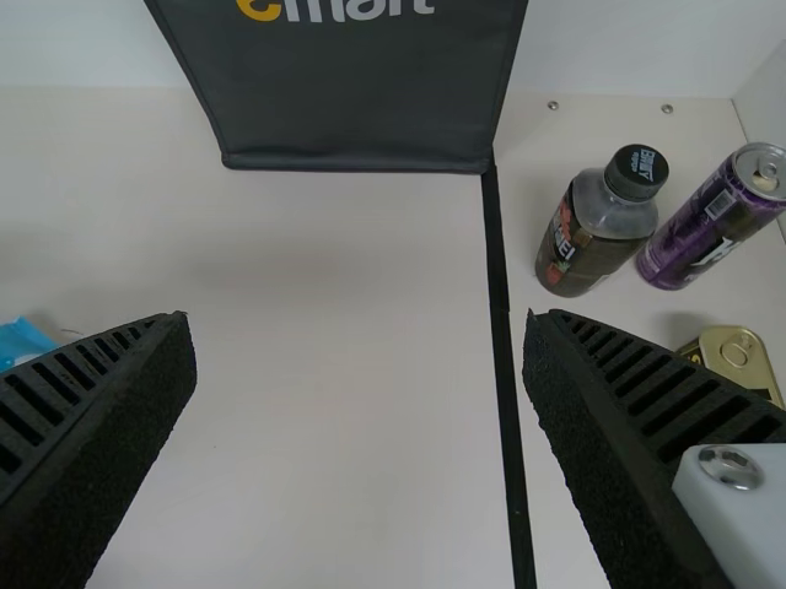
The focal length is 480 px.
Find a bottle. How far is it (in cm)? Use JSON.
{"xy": [595, 227], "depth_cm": 37.5}
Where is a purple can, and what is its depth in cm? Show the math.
Position in the image: (711, 221)
Edge pixels: (695, 190), (738, 244)
Size in pixels = √((738 - 695)² + (244 - 190)²) = 69 px
True size ≈ 5.7 cm
Depth = focal length · true size / size in pixels = 480 · 5.7 / 69 = 39.7 cm
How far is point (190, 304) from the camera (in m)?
0.473
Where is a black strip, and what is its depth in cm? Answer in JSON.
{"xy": [504, 369], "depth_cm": 45.0}
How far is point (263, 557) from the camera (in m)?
0.381
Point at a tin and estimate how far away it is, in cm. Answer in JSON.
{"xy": [737, 356], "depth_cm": 41.1}
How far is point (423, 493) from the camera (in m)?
0.403
